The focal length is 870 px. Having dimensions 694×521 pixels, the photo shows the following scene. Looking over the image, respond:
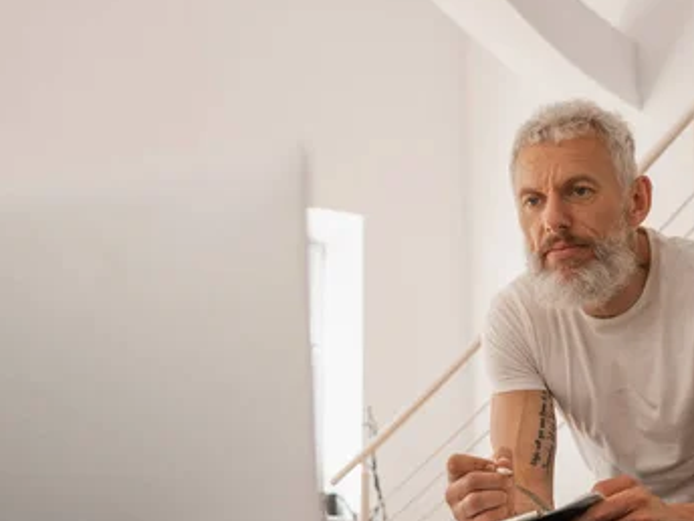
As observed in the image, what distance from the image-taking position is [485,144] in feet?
16.0

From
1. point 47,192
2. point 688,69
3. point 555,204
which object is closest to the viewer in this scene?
point 47,192

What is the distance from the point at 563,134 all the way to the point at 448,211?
326 cm

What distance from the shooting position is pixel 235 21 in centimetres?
456

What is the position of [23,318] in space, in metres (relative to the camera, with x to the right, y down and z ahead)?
(-0.21, 0.04, 0.57)

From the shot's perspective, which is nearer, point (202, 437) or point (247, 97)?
point (202, 437)

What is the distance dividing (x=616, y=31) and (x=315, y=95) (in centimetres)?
160

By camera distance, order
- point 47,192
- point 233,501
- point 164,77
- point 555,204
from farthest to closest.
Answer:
point 164,77, point 555,204, point 47,192, point 233,501

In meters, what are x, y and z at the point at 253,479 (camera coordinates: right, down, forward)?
(-0.05, 0.12, 0.48)

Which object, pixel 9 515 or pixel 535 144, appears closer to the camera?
pixel 9 515

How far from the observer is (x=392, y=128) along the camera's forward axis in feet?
15.9

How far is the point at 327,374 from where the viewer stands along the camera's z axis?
4.76 meters

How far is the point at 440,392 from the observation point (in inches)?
181

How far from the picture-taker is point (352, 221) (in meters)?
4.66

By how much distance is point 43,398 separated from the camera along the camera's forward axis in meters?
0.55

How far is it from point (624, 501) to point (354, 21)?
4202mm

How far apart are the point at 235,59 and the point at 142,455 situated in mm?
4173

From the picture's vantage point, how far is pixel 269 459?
1.55 ft

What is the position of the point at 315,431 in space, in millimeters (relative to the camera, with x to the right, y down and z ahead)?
(-16, 90, 461)

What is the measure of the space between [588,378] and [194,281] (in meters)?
1.18

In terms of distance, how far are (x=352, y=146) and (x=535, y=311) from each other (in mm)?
3151

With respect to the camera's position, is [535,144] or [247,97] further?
[247,97]

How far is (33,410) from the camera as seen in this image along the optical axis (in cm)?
56
